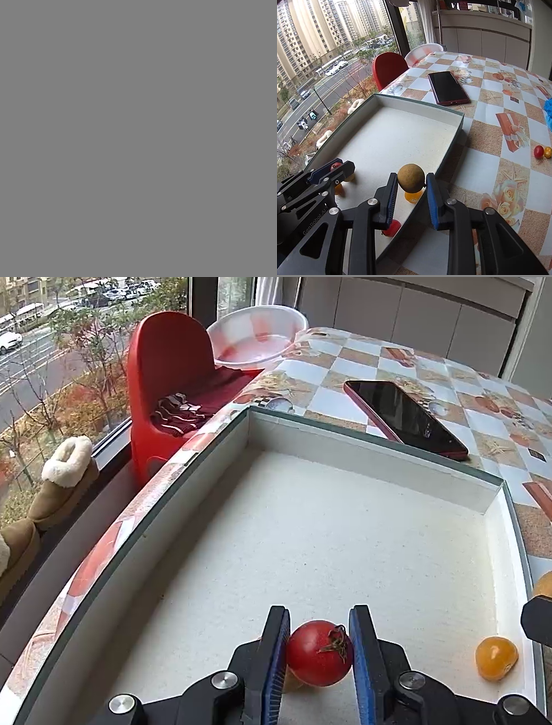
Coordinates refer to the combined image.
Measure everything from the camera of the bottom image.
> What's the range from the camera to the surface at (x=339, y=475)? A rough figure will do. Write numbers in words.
Twenty-six centimetres
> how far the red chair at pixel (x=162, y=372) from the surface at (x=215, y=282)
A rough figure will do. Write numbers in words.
Fifty-nine centimetres
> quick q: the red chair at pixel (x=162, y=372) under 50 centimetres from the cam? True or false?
False
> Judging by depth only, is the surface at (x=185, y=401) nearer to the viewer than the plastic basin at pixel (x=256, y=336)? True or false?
True
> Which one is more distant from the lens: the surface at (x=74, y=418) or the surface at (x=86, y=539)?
The surface at (x=74, y=418)
